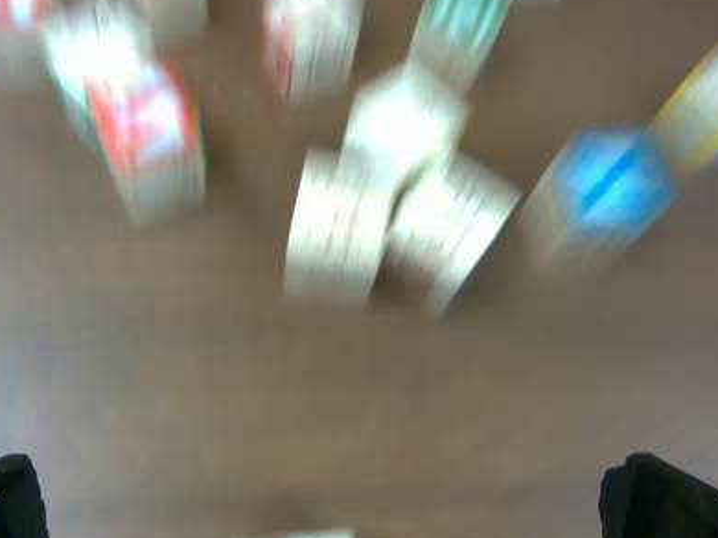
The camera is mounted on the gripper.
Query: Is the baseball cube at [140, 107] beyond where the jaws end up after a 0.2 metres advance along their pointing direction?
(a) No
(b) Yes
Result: (a)
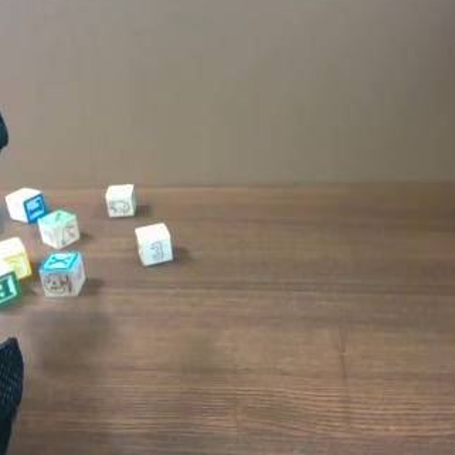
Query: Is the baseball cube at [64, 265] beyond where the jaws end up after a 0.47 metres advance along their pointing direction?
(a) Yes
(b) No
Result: (b)
